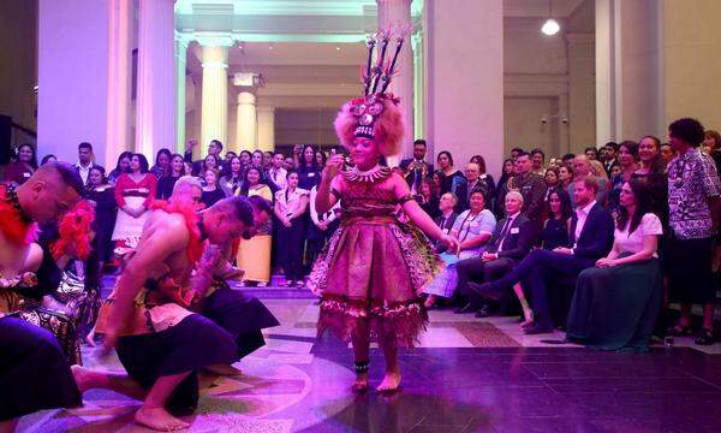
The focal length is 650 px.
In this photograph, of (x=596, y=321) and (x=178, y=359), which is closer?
(x=178, y=359)

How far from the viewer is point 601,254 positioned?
18.8 feet

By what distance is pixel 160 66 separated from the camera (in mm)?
11953

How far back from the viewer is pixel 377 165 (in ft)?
12.4

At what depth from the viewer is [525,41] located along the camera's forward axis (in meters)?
17.2

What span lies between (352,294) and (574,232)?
129 inches

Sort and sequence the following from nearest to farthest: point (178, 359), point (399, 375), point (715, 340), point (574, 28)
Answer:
point (178, 359)
point (399, 375)
point (715, 340)
point (574, 28)

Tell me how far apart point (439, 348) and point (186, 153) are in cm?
661

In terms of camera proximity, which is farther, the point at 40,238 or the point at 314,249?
the point at 314,249

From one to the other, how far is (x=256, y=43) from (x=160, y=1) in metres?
6.72

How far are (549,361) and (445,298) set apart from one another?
10.8 feet

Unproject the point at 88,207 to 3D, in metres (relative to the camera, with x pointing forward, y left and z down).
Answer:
(4.63, 1.94, -0.06)

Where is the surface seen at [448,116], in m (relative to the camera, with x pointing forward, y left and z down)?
(9.63, -1.31, -1.49)

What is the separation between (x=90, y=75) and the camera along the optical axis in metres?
10.3

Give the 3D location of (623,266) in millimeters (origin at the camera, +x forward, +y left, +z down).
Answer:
(5301, -2146, 408)

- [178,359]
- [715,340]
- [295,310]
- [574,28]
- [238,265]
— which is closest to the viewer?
[178,359]

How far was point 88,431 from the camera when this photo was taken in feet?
9.58

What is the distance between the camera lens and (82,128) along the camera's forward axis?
402 inches

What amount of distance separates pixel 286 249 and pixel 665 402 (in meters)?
5.94

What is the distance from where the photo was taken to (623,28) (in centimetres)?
995

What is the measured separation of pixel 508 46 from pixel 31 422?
53.1 feet

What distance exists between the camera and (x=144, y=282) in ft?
9.70

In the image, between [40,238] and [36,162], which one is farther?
[36,162]
